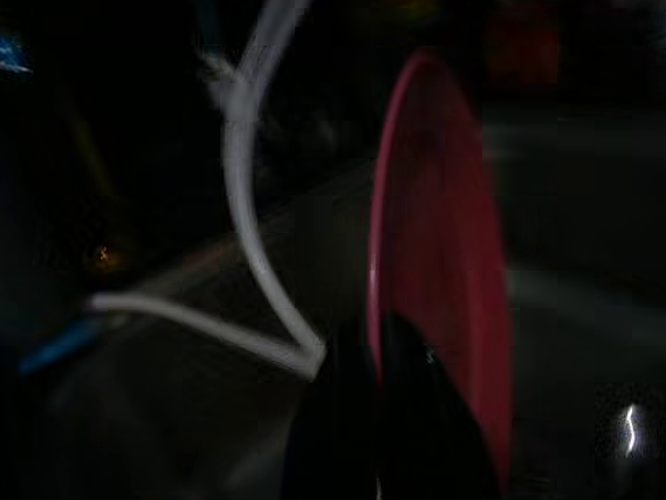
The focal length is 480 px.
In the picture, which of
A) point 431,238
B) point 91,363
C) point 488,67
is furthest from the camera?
point 488,67

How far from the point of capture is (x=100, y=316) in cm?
33.5

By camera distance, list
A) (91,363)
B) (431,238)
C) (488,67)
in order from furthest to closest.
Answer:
(488,67) → (91,363) → (431,238)

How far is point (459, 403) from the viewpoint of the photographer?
3.19 inches

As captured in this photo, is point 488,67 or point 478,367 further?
point 488,67

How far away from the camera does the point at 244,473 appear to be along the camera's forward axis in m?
0.406

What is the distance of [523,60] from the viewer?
52.9cm

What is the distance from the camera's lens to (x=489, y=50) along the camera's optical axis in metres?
0.544

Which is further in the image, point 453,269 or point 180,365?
point 180,365

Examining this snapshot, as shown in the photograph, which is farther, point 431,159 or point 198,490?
point 198,490

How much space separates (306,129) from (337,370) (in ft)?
1.374

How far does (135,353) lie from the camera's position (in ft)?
1.127

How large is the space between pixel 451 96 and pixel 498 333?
119 millimetres

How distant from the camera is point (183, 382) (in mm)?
370

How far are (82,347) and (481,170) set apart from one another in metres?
0.282

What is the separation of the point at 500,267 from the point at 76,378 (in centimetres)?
27.7

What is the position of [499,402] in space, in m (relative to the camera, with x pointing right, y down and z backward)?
(0.079, 0.073, -0.224)

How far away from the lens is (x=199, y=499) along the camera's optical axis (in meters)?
0.374

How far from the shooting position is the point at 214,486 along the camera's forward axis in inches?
15.26

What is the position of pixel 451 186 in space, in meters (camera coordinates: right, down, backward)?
(0.057, -0.030, -0.225)

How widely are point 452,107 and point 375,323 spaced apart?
0.140 meters

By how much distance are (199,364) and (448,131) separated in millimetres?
271

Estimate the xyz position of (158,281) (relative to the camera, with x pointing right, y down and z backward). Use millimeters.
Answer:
(-133, 24, -360)
